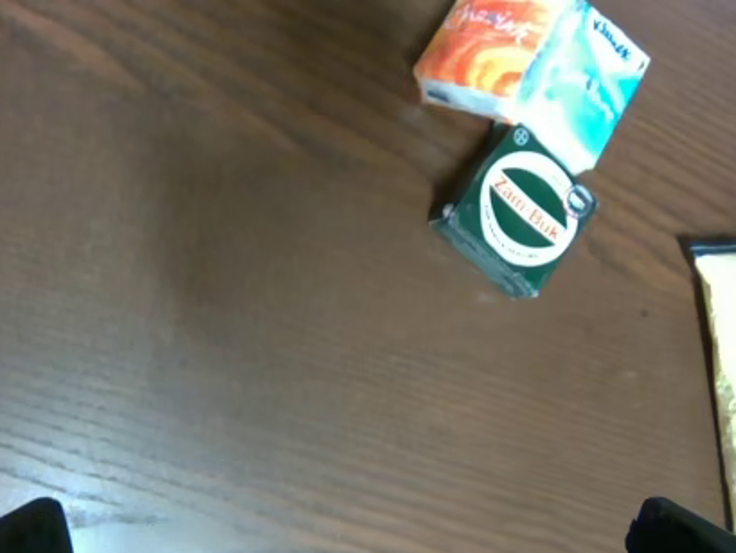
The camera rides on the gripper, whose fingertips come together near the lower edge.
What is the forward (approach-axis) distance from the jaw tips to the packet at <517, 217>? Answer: 20.8 cm
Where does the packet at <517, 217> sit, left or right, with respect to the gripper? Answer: right
